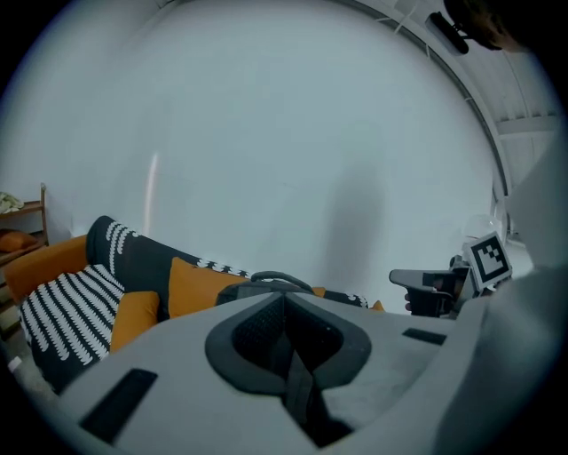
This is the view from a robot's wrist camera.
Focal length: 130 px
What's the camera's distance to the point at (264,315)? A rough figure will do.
8 centimeters
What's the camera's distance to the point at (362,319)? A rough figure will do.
6 centimeters
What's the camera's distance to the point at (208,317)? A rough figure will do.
6 centimeters
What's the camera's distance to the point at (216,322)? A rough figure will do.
6 centimeters
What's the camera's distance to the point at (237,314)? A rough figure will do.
7 centimeters
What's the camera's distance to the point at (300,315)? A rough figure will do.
8 centimeters
